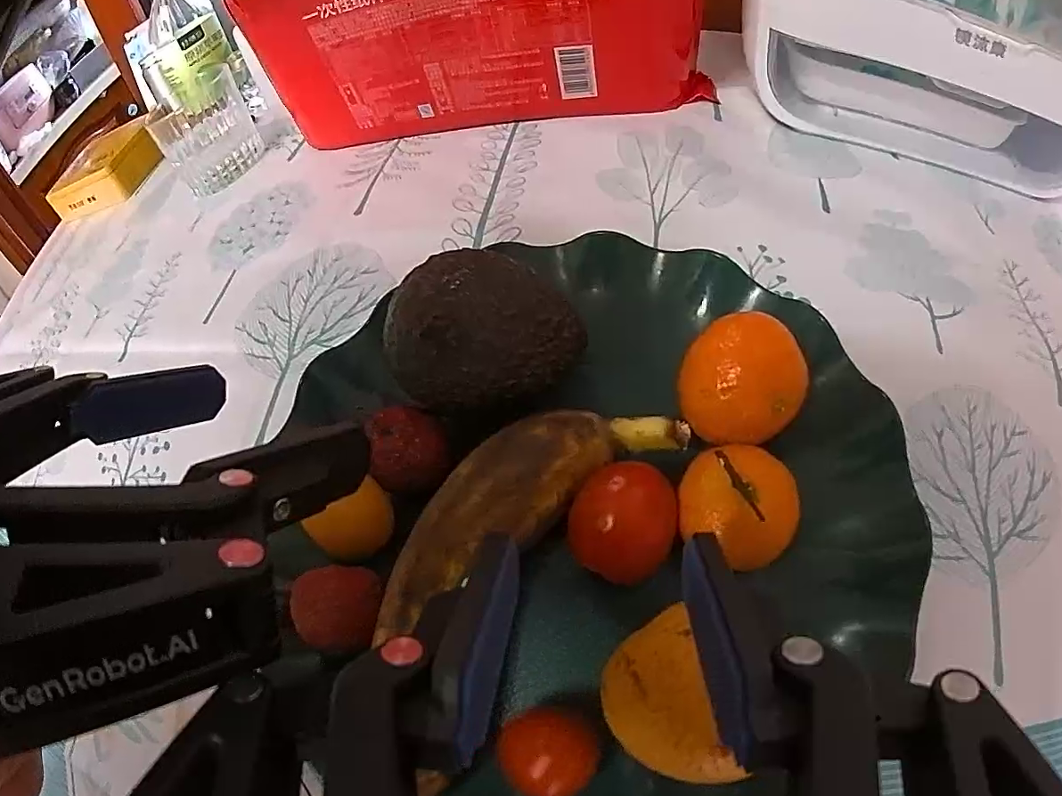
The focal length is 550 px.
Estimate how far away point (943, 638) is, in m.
0.156
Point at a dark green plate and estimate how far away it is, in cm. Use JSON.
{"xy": [846, 586], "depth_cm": 15.4}
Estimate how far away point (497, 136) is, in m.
0.314
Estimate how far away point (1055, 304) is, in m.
0.223
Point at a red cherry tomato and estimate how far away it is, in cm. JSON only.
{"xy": [624, 509], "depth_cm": 15.7}
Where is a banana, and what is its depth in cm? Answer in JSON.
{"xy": [525, 474], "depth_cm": 15.9}
